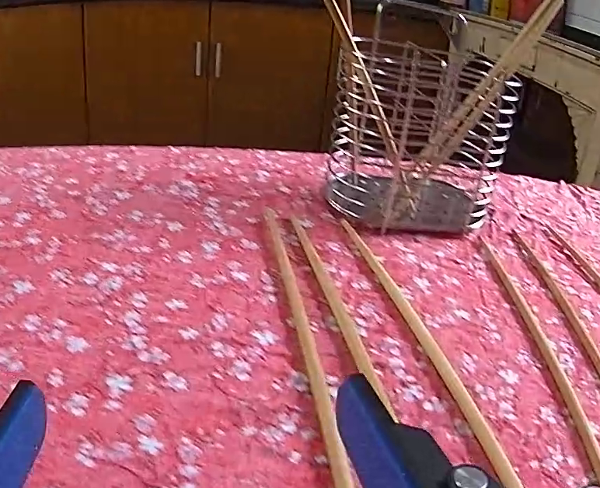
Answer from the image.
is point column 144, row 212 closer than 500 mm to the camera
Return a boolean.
true
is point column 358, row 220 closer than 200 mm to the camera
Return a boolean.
false
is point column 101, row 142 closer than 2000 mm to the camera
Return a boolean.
true
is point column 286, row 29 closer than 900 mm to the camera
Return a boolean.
false
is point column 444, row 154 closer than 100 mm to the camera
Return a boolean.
false
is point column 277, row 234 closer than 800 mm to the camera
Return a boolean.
true
